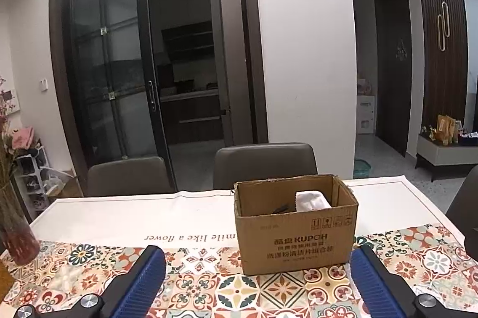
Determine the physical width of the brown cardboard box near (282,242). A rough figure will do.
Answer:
22 centimetres
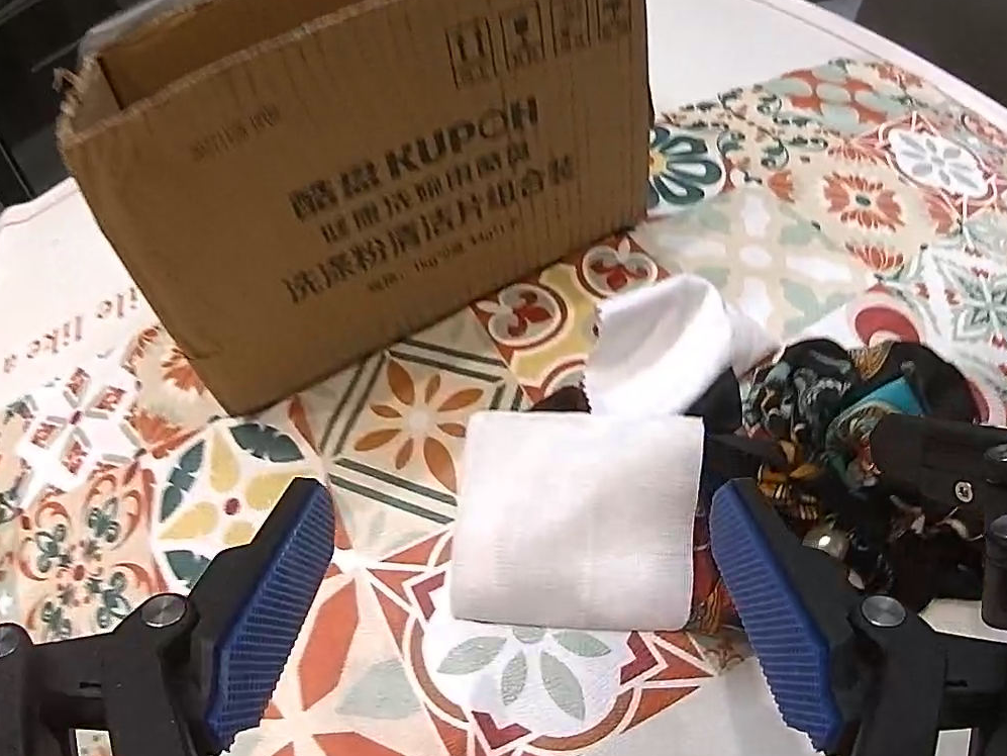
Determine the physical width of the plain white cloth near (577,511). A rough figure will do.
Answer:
8 centimetres
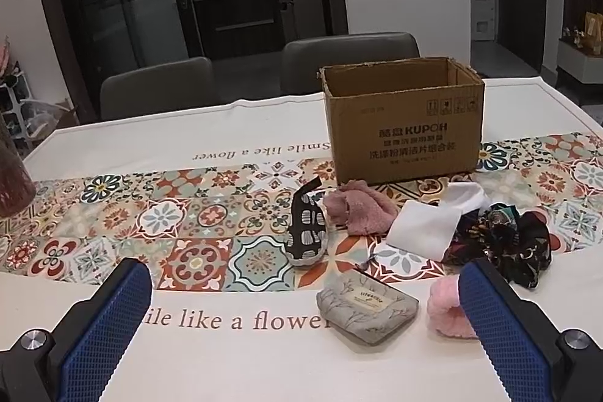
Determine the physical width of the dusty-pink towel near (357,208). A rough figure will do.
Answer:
6 centimetres
